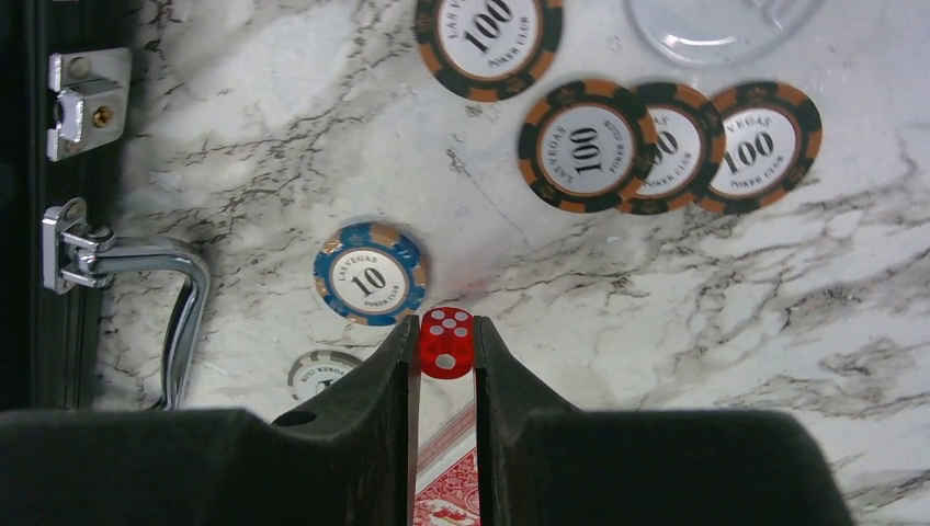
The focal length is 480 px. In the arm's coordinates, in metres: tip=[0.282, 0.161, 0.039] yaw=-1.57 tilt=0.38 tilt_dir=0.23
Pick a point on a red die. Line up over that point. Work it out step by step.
Red die: pixel (446, 329)
Spot straight below the gripper: (451, 325)
Error right in the image ≈ -0.001 m
Error up in the image ≈ 0.000 m
Image right, in the arm's axes = (cos(yaw), sin(yaw)) = (cos(-1.57), sin(-1.57)) = (0.001, -1.000)
Image up, in the arm's axes = (-sin(yaw), cos(yaw)) = (1.000, 0.001)
Move = error right × image right + error up × image up = -0.001 × (0.001, -1.000) + 0.000 × (1.000, 0.001) = (0.000, 0.001) m
Goal = tip + move = (0.282, 0.161) + (0.000, 0.001) = (0.282, 0.162) m
Length of the move = √(0.000² + 0.001²) = 0.001 m
Lined up before the move (within 0.02 m)? 0.001 < 0.02, so yes
